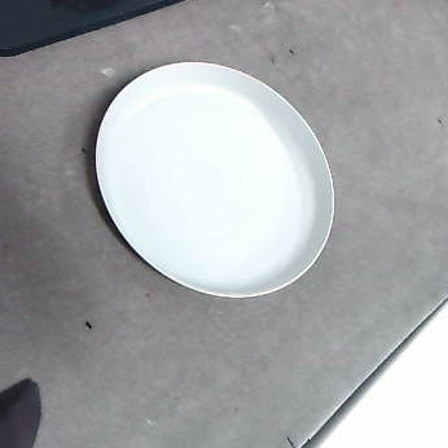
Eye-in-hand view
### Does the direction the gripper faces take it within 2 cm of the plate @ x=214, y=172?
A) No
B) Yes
A

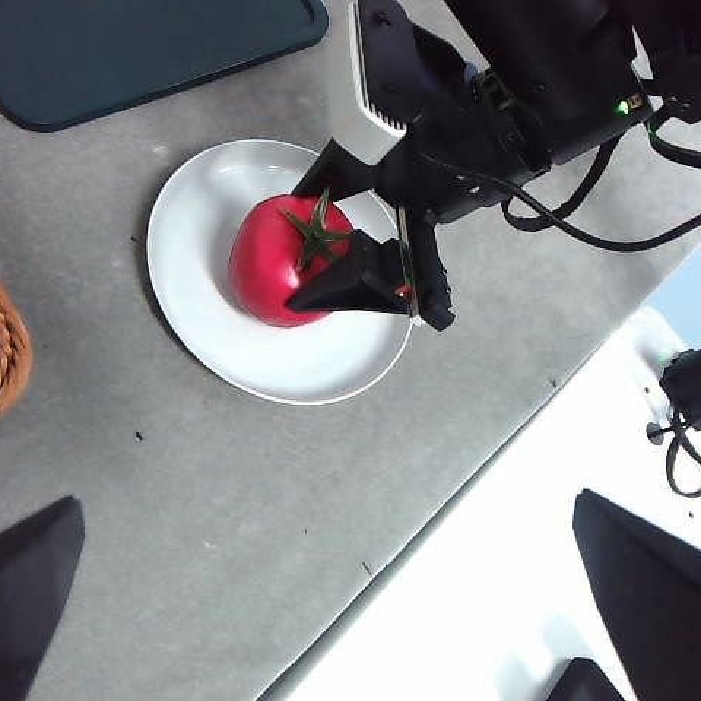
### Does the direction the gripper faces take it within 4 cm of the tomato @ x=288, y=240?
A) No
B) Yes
B

